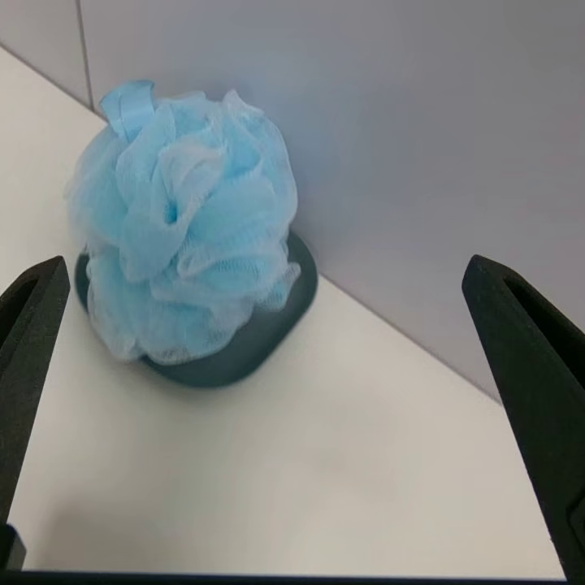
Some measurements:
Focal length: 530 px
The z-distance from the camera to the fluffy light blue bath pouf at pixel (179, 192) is 23.1 cm.
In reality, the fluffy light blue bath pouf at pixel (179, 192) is 10.8 cm wide.
